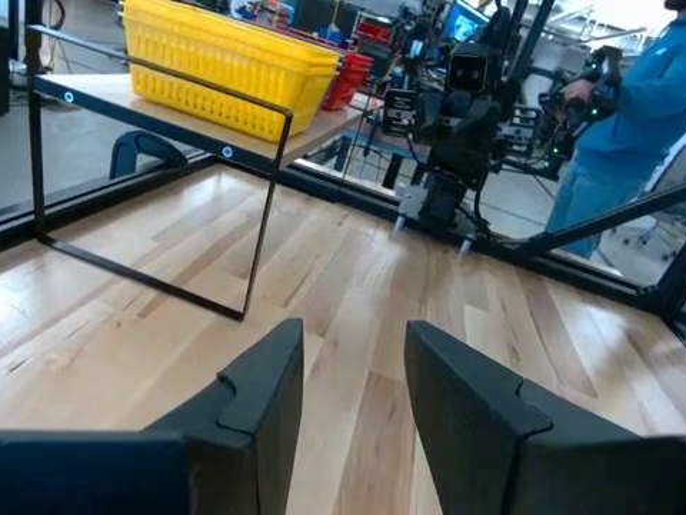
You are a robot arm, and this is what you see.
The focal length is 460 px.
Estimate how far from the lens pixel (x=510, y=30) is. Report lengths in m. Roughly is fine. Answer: 0.62
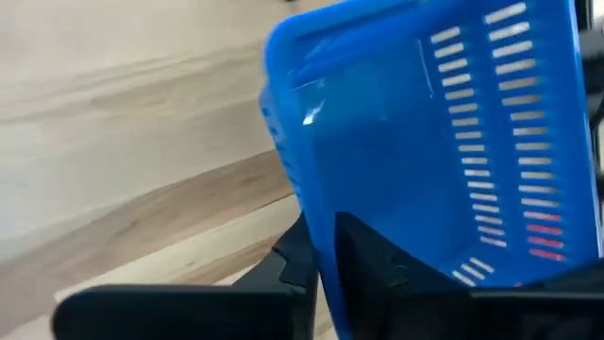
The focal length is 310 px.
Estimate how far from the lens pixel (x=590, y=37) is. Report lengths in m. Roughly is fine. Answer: 0.44
